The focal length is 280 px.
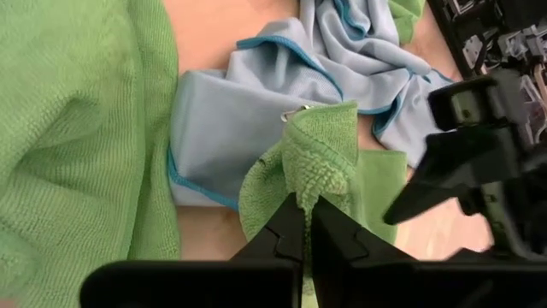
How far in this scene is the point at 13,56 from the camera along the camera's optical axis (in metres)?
0.119

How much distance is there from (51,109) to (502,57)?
2.758 ft

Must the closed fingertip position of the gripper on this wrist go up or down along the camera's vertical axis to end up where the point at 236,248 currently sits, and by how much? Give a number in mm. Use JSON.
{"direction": "down", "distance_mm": 53}

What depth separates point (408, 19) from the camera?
41.5cm

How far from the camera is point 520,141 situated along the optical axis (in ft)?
0.554

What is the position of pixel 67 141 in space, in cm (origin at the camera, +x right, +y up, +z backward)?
(-11.0, 0.8, -14.6)

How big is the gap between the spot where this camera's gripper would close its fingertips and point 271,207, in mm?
16

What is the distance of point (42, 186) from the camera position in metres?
0.130

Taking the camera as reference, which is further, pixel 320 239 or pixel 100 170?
pixel 100 170

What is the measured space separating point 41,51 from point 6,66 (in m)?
0.014

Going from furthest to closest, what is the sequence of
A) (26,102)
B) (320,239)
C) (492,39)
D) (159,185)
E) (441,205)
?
(492,39)
(441,205)
(159,185)
(26,102)
(320,239)

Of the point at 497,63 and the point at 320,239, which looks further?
the point at 497,63

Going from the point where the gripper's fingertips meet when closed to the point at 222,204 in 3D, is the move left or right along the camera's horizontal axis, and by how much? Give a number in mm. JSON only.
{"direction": "left", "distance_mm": 47}

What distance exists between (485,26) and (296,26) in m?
0.542

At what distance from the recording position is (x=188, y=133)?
17.3 centimetres

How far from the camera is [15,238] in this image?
0.126 meters

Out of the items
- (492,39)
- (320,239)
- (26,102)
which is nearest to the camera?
(320,239)

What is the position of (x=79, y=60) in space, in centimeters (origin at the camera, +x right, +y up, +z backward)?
(-9.4, 4.6, -13.3)

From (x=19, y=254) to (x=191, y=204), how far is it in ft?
0.285

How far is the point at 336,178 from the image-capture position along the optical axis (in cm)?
9.8

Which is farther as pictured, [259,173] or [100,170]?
[100,170]

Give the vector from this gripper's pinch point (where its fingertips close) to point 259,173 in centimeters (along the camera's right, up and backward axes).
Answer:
(-1.7, 1.1, -1.3)

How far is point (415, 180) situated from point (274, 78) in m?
0.127

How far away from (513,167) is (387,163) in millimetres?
157

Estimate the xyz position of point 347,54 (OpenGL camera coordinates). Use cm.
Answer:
(8.3, 11.5, -31.4)

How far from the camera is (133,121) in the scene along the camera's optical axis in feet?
0.569

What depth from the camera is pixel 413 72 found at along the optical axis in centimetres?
36.5
